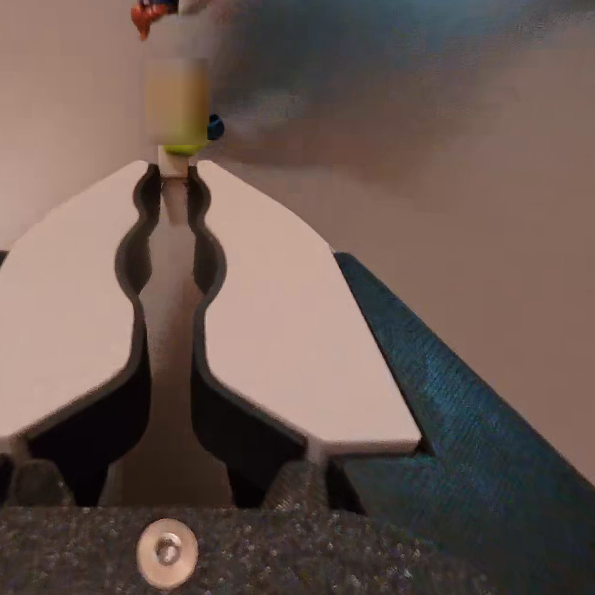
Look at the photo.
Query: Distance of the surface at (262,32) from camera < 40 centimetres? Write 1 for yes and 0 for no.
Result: 1
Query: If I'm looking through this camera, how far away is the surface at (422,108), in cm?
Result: roughly 21.5 centimetres
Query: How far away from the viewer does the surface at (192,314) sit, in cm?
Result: roughly 17.0 centimetres
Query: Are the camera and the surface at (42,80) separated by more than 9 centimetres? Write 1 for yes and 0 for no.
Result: 1
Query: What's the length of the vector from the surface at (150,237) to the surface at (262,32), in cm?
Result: roughly 10.8 centimetres
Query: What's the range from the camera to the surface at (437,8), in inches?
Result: roughly 9.2 inches
